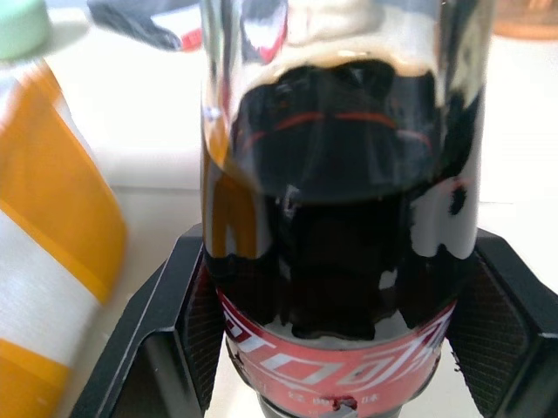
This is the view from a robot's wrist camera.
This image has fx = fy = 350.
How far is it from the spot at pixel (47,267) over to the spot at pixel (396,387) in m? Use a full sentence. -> distance from the spot at pixel (47,267) to the spot at pixel (396,387) is roughly 0.127 metres
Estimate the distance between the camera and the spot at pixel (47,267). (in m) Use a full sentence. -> The spot at pixel (47,267) appears at a camera distance of 0.128 metres.
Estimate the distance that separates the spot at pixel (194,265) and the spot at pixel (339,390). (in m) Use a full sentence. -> Taking depth into account, the spot at pixel (194,265) and the spot at pixel (339,390) are 0.035 metres apart.
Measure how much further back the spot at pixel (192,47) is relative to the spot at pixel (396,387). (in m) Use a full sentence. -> The extra depth of the spot at pixel (192,47) over the spot at pixel (396,387) is 0.320 metres.
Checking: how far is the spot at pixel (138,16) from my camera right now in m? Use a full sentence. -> The spot at pixel (138,16) sits 0.434 metres from the camera.
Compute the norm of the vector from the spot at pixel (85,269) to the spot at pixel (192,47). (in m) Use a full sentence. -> The direct distance between the spot at pixel (85,269) and the spot at pixel (192,47) works out to 0.313 metres.
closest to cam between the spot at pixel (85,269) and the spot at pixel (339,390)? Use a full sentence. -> Of the two, the spot at pixel (85,269) and the spot at pixel (339,390), the one nearest the camera is the spot at pixel (339,390).
